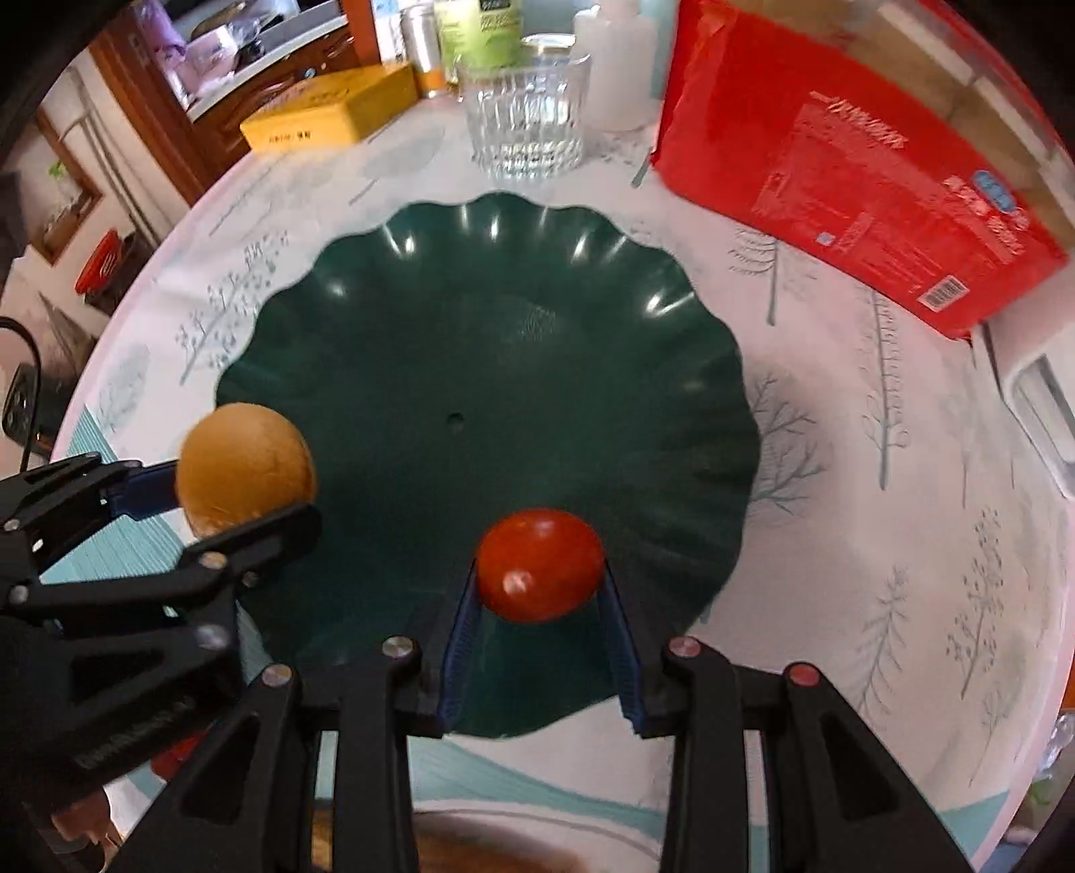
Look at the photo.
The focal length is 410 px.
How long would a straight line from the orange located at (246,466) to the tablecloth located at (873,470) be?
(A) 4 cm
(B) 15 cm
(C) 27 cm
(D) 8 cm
C

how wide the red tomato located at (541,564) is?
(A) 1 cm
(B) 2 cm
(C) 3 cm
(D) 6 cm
C

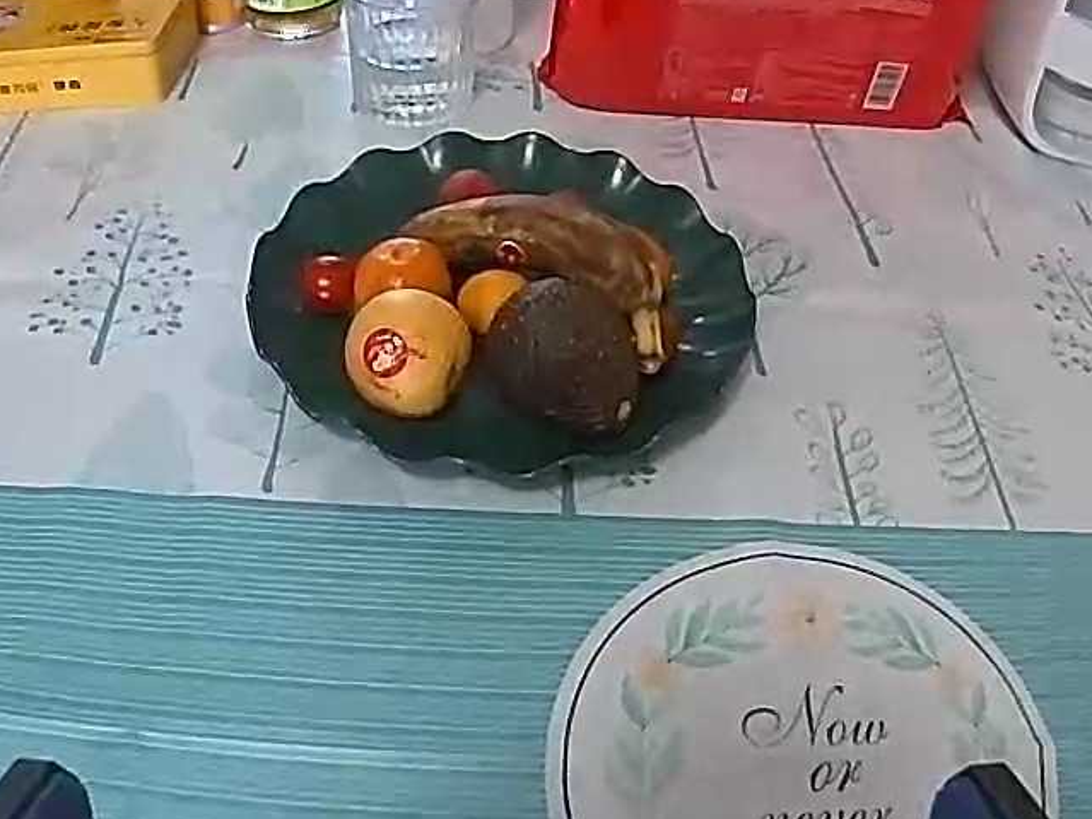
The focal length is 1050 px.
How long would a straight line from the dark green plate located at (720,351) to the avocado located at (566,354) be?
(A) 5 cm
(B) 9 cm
B

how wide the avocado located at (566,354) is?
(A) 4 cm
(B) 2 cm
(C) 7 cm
C

